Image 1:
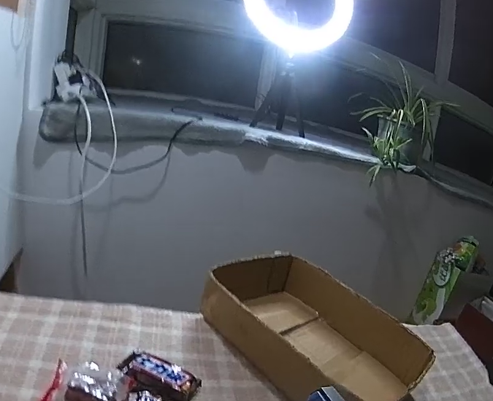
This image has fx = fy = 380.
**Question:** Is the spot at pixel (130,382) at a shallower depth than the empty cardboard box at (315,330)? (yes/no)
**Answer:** yes

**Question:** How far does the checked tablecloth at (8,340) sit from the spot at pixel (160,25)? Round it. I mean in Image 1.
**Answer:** 137 centimeters

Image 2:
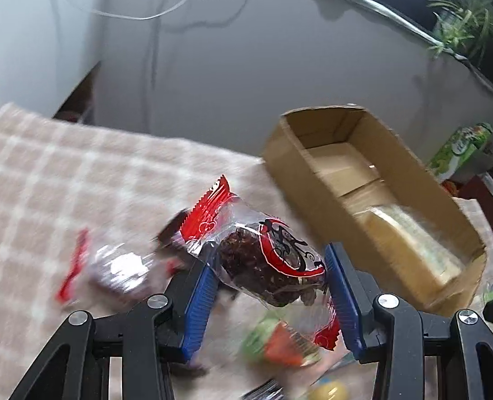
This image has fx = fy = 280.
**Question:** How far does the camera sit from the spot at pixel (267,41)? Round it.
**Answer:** Roughly 54 centimeters from the viewpoint.

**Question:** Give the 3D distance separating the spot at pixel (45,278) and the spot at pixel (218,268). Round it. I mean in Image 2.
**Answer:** Around 15 centimeters.

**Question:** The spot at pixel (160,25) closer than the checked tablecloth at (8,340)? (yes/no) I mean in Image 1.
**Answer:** no

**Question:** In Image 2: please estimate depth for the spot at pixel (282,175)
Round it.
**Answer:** Depth: 27 centimeters.

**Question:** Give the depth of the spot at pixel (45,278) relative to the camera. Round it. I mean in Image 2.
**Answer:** Looks like 16 centimeters.

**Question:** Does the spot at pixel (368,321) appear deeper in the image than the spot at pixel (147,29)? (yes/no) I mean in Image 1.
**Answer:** no

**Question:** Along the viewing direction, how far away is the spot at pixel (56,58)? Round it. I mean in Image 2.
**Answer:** The camera is 34 centimeters from the spot at pixel (56,58).

